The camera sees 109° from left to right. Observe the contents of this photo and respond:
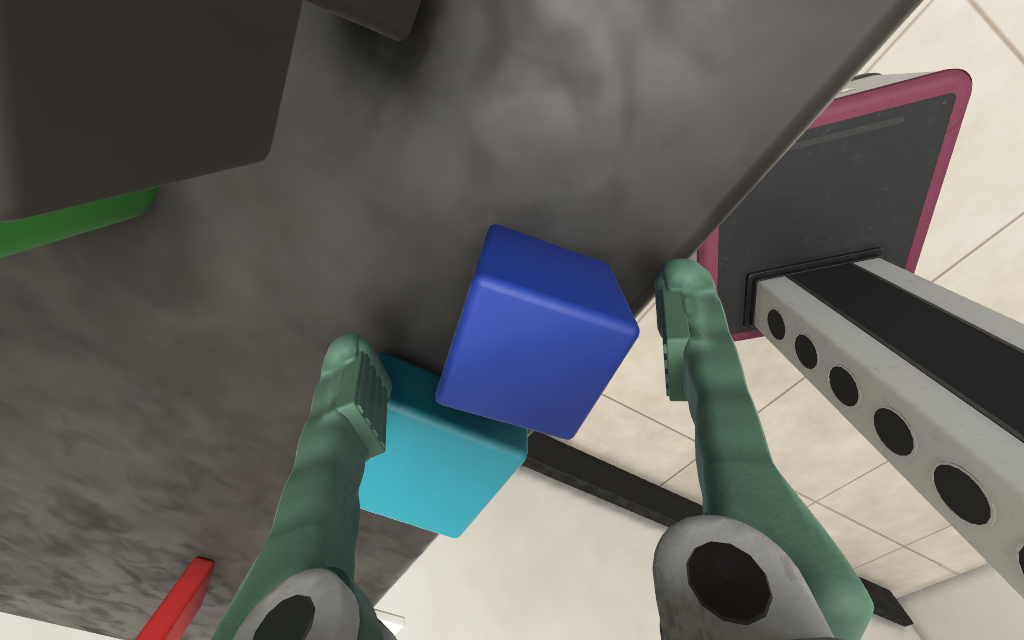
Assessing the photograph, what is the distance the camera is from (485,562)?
892mm

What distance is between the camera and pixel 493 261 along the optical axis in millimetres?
107

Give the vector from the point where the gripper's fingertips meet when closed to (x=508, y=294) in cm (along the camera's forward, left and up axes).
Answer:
(-3.7, 0.1, 1.1)

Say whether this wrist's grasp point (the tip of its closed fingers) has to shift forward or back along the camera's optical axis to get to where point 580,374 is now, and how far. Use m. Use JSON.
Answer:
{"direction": "back", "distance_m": 0.024}

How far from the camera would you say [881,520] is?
1.458 m

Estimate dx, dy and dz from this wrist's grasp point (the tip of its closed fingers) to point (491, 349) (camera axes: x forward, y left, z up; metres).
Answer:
(-0.028, 0.006, -0.005)

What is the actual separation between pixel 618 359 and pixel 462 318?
0.047 meters

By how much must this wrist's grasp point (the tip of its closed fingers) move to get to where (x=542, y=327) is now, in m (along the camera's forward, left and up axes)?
(-0.033, -0.009, 0.002)

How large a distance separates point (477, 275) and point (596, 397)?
54mm

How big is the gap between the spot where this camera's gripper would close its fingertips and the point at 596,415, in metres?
1.170

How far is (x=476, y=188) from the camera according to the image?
0.133 meters

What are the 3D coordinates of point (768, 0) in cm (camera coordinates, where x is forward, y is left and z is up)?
(10.3, -7.2, 9.0)

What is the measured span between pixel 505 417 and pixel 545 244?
0.208 ft

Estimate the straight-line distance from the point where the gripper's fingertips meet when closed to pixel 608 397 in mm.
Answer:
1120

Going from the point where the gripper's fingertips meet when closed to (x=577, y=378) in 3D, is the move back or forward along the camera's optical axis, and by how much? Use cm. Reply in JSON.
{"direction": "back", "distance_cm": 2.4}

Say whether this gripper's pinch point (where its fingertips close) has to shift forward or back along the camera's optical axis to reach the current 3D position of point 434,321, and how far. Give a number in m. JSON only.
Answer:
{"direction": "forward", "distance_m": 0.027}

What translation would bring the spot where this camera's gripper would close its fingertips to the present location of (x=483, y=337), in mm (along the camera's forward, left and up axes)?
(-30, 8, -1)

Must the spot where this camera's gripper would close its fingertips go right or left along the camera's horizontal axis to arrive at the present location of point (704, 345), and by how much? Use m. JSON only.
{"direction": "right", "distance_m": 0.046}

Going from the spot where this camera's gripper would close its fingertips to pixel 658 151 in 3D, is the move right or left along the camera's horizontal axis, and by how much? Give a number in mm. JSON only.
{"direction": "right", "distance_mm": 49}

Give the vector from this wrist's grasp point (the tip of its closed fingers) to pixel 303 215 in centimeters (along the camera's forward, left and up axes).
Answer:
(0.5, 7.9, 4.4)
